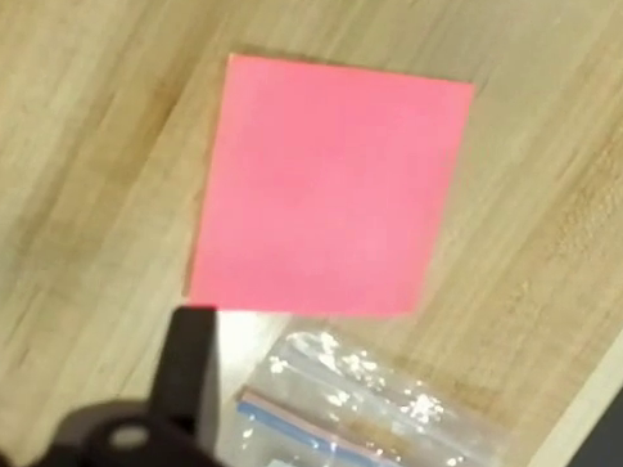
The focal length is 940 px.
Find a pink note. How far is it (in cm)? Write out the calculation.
Location: (335, 144)
Endpoints: (309, 312), (352, 69)
Size in pixels = √((352 − 309)² + (312 − 69)²) = 247 px
Actual size ≈ 7.7 cm
Distance from the camera = focal length × actual size ÷ size in pixels = 940 × 7.7 ÷ 247 = 29.3 cm
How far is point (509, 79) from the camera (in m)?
0.288
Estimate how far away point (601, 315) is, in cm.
33.8
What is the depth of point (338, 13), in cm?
26.1
